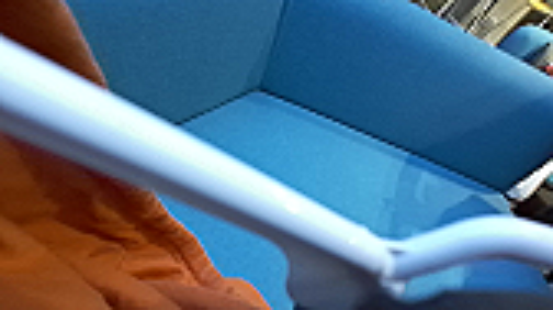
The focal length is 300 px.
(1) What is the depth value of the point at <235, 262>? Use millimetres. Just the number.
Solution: 478
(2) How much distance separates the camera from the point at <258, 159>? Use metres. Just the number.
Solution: 0.646
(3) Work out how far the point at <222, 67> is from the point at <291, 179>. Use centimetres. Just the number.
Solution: 28.7
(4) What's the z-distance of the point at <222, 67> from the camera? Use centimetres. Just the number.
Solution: 64.2
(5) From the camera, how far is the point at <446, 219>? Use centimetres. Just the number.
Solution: 75.8
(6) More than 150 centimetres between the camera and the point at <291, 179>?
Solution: no
